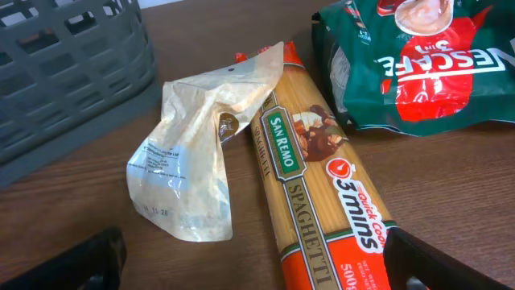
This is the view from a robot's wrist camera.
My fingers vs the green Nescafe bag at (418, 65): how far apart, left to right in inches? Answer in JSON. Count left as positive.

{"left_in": -5.8}

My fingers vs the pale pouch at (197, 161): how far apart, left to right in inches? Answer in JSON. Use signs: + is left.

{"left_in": 1.9}

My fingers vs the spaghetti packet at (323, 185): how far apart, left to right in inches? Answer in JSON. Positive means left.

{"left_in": -2.0}

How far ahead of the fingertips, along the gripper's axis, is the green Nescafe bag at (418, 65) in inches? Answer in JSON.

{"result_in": 6.8}

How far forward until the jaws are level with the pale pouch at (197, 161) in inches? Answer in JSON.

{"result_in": 4.6}

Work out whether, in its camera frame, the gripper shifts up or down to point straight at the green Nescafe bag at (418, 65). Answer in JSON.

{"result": "up"}

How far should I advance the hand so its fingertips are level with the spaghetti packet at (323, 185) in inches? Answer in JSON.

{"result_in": 3.7}

